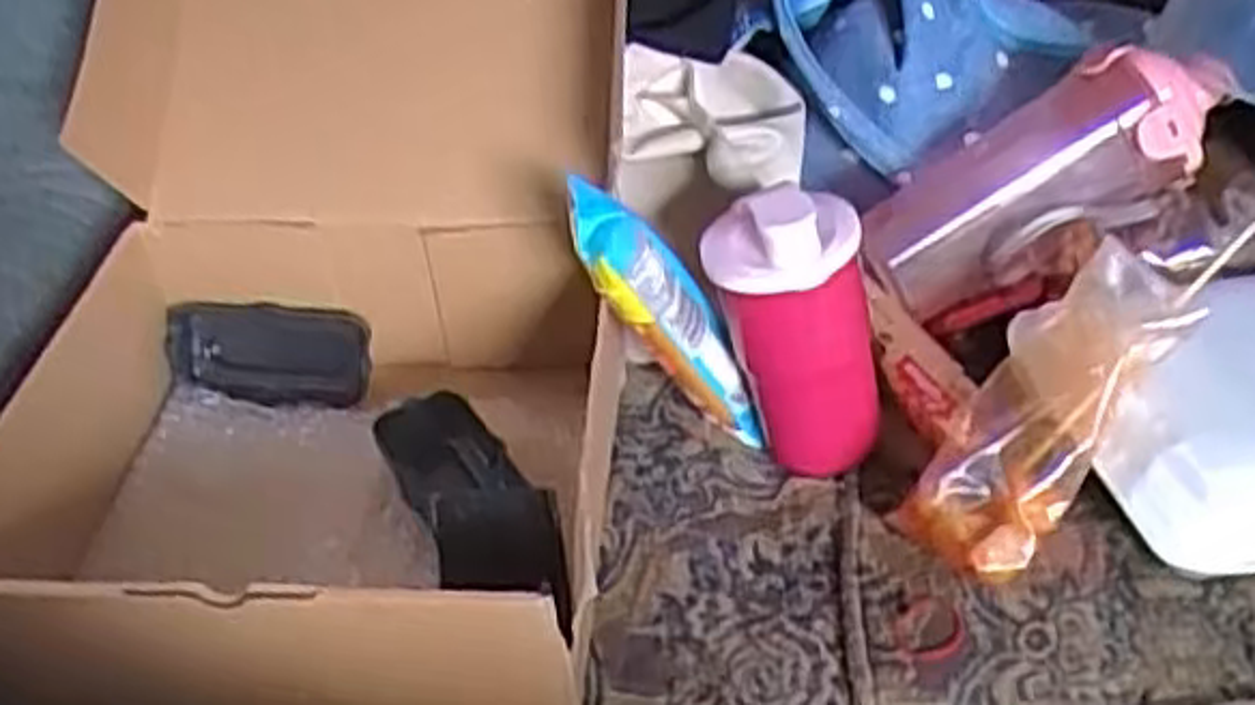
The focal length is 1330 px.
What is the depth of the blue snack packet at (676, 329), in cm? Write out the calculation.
Edge pixels: (566, 184), (761, 429)
True size ≈ 15.7 cm
Apparent size = sqrt((761 - 566)^2 + (429 - 184)^2) = 313 px
Distance = focal length * true size / apparent size = 1330 * 15.7 / 313 = 66.7 cm
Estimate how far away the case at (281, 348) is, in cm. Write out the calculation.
Edge pixels: (166, 350), (371, 354)
True size ≈ 11.3 cm
Apparent size = sqrt((371 - 166)^2 + (354 - 350)^2) = 205 px
Distance = focal length * true size / apparent size = 1330 * 11.3 / 205 = 73.3 cm
